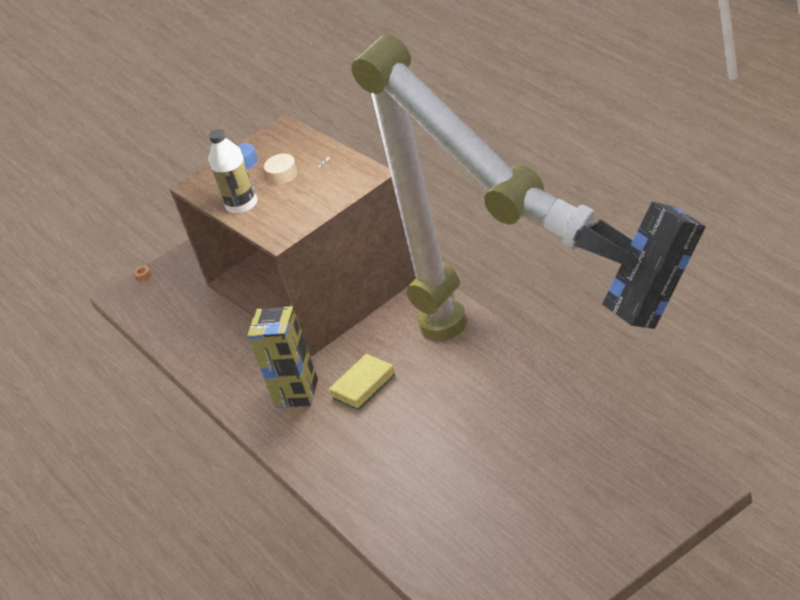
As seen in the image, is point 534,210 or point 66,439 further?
point 66,439

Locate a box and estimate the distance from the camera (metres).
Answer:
[655, 266], 2.787 metres

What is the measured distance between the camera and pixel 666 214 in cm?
278.2

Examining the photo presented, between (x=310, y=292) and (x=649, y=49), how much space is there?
2373 millimetres

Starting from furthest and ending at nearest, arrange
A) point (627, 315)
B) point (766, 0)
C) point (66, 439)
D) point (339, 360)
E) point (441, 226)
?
point (766, 0) > point (441, 226) > point (66, 439) > point (339, 360) > point (627, 315)

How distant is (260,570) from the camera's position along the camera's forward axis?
402.1 centimetres

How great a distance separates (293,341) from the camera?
3.163 meters

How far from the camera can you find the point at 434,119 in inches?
113.68

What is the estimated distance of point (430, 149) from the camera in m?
5.174

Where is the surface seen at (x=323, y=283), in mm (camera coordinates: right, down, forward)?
(-147, -32, 3289)

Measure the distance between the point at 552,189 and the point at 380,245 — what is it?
1.621 m

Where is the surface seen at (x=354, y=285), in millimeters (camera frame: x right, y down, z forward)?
(-89, -28, 3344)

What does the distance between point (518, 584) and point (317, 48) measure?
10.808 ft

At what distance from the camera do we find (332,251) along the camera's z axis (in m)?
3.271

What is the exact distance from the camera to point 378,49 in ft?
9.509

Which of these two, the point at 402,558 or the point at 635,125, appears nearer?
the point at 402,558

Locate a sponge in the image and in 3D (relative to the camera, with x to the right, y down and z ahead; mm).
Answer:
(362, 382), at (-70, 154, 3212)

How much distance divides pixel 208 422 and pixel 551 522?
1.754 m

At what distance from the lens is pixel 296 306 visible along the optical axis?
326.7cm
